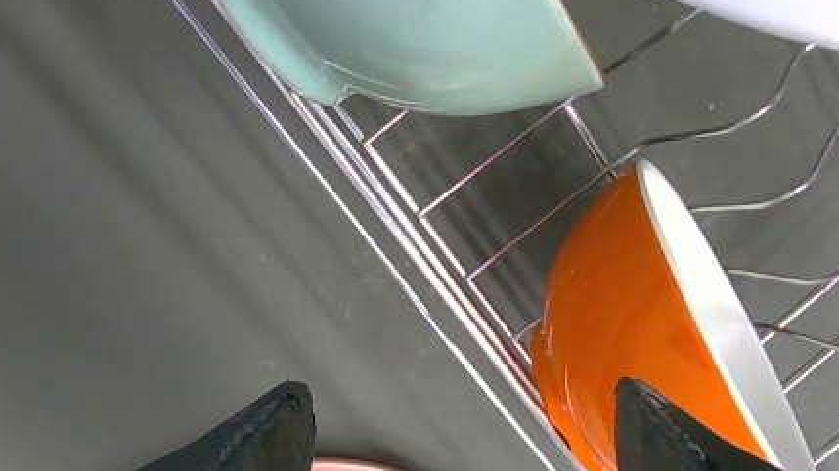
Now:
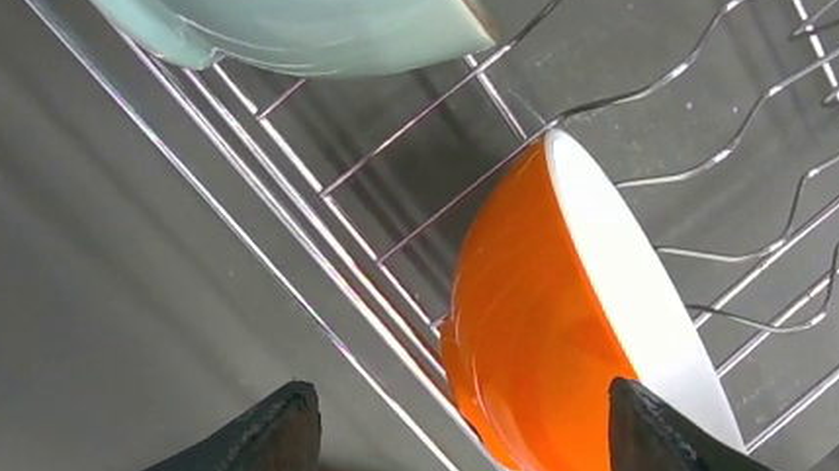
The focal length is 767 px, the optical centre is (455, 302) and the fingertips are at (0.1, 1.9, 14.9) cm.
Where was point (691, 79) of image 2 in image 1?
[769, 115]
